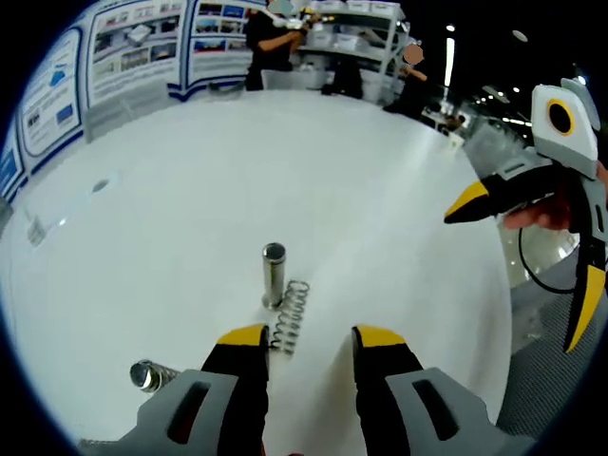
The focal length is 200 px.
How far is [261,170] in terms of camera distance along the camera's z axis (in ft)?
0.851

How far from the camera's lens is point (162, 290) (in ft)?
0.405

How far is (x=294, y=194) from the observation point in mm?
231

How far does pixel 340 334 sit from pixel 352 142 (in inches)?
15.68

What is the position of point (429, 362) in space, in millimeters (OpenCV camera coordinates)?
(94, 100, 110)

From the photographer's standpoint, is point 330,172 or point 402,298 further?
point 330,172

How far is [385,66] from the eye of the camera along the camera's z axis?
1.338 metres

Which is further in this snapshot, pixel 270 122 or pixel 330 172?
pixel 270 122

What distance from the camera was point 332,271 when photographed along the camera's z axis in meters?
0.163

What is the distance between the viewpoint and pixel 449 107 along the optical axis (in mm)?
3363

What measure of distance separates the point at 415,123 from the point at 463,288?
4.050 feet

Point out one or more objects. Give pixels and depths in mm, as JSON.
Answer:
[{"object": "counter", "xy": [333, 190], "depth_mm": 248}, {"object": "upright pin", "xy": [274, 275], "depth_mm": 103}, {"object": "spring", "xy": [290, 317], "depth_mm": 129}]

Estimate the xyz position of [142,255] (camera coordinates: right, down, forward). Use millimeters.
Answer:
(-151, 21, 139)

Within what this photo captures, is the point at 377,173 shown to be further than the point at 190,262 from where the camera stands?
Yes

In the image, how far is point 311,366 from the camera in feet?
0.353

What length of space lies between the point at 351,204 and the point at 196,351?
0.214 meters

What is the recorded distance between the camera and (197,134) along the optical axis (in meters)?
0.346

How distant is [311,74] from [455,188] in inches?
82.61
